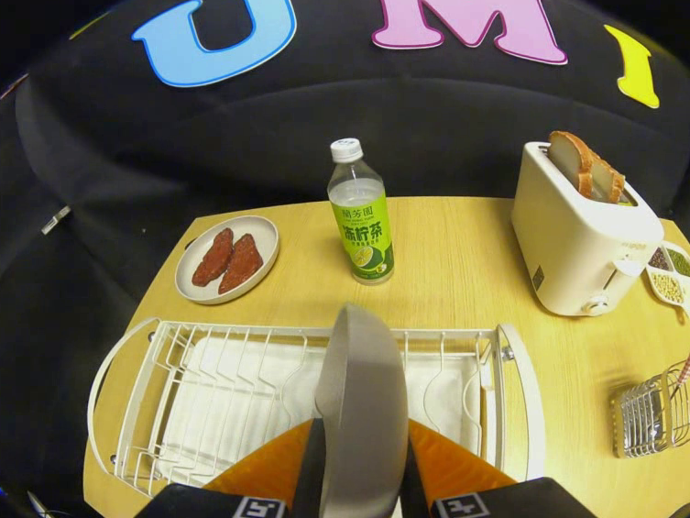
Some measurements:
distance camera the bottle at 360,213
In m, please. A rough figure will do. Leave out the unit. 0.30
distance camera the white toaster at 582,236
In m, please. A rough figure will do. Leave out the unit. 0.22
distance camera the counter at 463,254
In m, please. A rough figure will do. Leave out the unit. 0.41
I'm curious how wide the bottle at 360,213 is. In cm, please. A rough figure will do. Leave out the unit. 6
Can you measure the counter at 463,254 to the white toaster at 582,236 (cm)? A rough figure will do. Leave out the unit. 19
